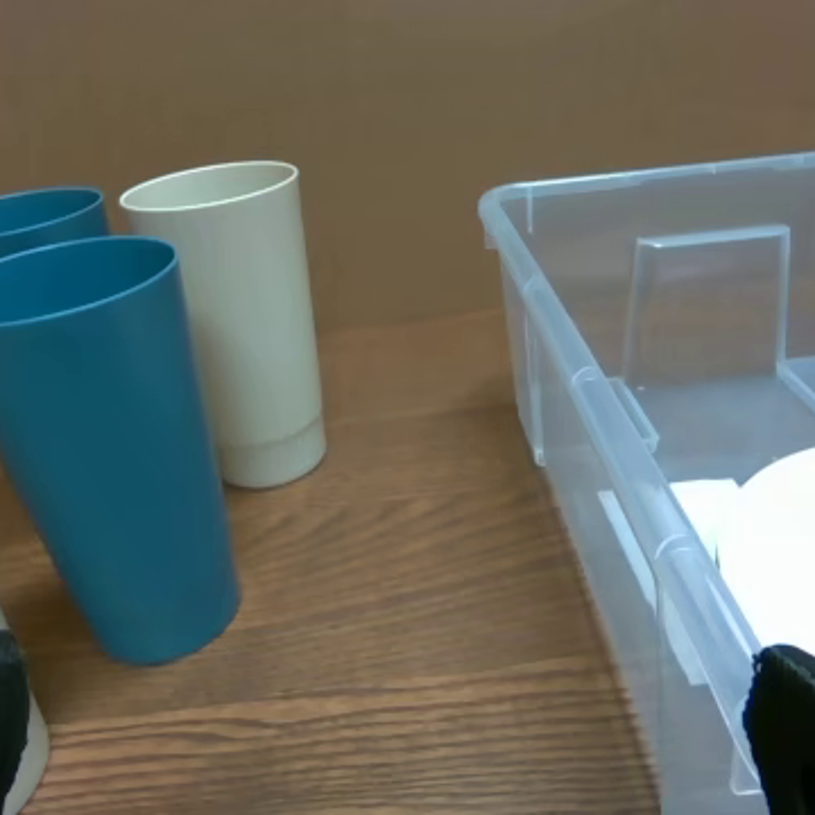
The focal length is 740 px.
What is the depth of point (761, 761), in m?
0.092
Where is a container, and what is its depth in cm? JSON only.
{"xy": [745, 329], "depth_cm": 46.3}
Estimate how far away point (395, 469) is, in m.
0.431
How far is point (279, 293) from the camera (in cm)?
36.9
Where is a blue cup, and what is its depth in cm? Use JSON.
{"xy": [62, 327], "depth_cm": 23.2}
